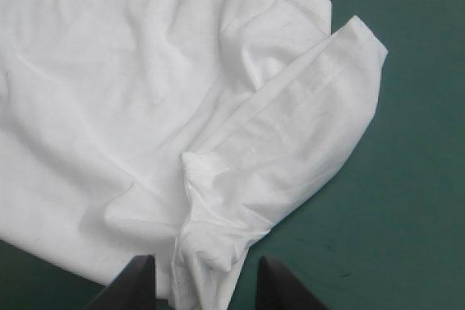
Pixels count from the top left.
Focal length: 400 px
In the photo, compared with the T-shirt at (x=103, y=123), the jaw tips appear lower.
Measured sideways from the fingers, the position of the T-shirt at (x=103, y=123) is 0.087 meters to the left.
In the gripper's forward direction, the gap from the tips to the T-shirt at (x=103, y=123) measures 0.246 meters.
